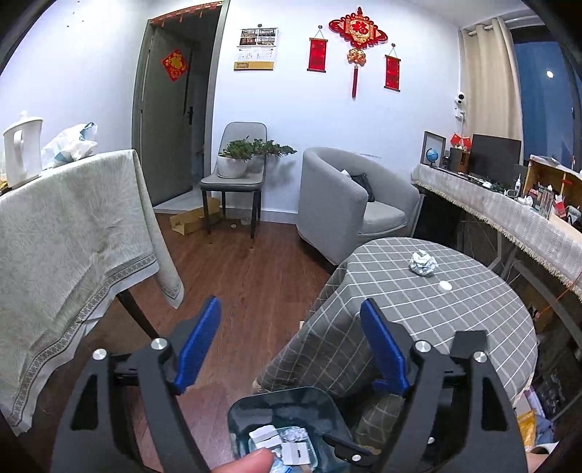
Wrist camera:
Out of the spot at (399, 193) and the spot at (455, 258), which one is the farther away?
spot at (399, 193)

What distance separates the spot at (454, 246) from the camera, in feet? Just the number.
5.2

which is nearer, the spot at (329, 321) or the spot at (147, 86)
spot at (329, 321)

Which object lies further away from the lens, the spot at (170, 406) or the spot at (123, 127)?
spot at (123, 127)

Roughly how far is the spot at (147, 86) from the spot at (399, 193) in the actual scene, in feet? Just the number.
8.0

